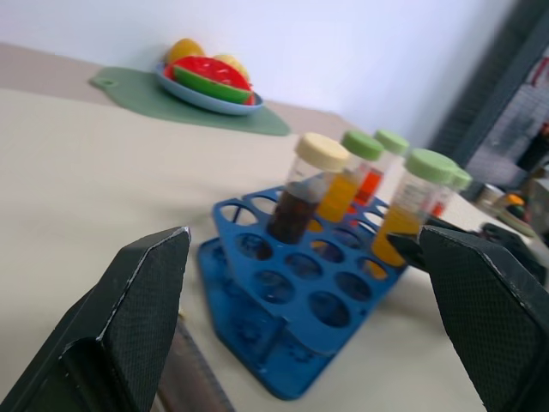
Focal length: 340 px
Depth-wise, the spot at column 241, row 75 exceeds the spot at column 459, row 341 by 50.8 cm.
Depth-wise, the spot at column 344, row 152 exceeds the spot at column 128, row 267 by 15.4 cm.
Depth-wise, the spot at column 251, row 231 exceeds the spot at column 511, row 269 by 17.5 cm.
In this image, the depth of the spot at column 249, row 239 is roughly 24.6 cm.
